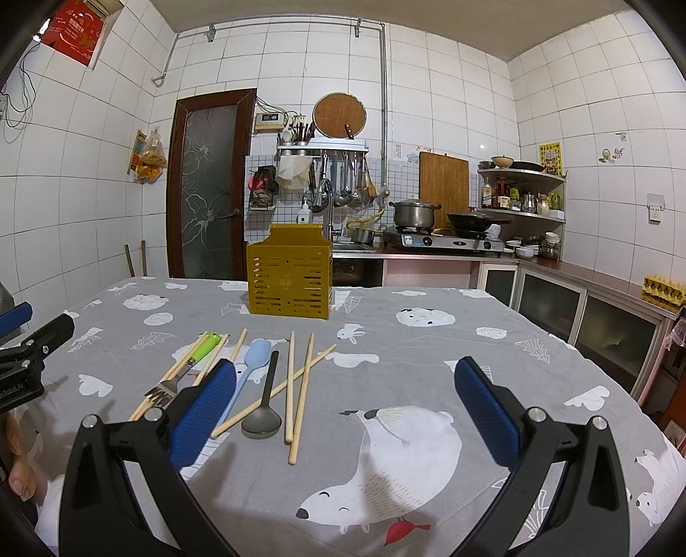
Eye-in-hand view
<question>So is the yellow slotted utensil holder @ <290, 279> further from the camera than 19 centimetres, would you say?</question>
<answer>Yes</answer>
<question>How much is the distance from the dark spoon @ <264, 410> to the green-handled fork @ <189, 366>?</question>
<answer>13 centimetres</answer>
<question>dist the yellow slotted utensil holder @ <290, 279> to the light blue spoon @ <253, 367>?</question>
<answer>19 centimetres</answer>
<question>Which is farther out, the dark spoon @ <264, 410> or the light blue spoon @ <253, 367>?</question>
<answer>The light blue spoon</answer>
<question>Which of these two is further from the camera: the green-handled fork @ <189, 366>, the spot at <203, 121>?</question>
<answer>The spot at <203, 121></answer>
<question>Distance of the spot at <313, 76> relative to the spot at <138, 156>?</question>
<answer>138 centimetres</answer>
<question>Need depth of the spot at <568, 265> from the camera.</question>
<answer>130 centimetres</answer>
